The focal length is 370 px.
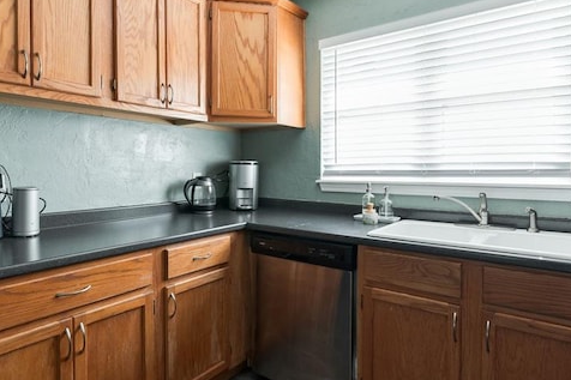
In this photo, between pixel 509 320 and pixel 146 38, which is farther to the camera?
pixel 146 38

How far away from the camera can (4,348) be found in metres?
1.19

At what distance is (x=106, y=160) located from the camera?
2119 mm

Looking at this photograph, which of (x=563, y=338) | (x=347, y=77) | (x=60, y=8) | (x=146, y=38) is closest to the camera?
(x=563, y=338)

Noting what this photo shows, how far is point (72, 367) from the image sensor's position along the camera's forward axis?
4.52ft

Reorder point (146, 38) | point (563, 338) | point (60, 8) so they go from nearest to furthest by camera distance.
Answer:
point (563, 338)
point (60, 8)
point (146, 38)

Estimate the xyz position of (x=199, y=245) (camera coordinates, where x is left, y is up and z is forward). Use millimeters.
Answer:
(427, -272, 1842)

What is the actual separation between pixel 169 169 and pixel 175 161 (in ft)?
0.24

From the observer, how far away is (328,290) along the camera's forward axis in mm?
1803

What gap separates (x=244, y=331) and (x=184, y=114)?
4.30 feet

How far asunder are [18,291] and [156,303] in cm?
58

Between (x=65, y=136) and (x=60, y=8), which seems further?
(x=65, y=136)

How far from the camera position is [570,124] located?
1.72 meters

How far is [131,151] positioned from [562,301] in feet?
7.26

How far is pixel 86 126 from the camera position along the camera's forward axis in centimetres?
203

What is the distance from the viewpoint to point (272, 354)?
6.71ft

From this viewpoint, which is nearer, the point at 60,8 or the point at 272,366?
the point at 60,8

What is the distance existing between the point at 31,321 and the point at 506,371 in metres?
1.70

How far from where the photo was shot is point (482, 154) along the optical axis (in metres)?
1.96

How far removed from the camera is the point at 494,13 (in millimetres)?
1865

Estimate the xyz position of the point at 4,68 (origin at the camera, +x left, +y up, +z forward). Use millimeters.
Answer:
(1099, 475, 1418)

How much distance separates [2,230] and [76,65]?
80 centimetres

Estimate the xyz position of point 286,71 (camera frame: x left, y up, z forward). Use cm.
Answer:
(0, 80, 243)
